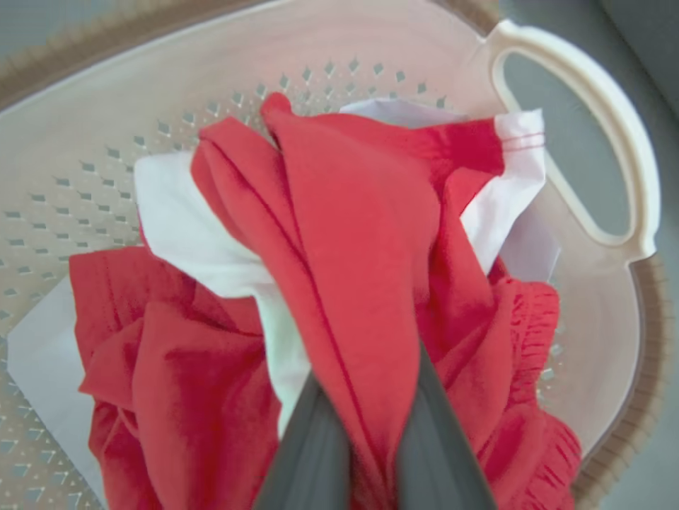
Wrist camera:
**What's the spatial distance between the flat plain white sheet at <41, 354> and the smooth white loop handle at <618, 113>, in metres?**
0.276 m.

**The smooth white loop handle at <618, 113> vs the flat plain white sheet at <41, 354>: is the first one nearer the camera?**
Yes.

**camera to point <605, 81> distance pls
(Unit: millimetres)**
121 mm.

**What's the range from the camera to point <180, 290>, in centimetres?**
17.4 cm.

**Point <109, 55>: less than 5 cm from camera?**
No.

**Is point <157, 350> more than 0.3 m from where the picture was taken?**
No.

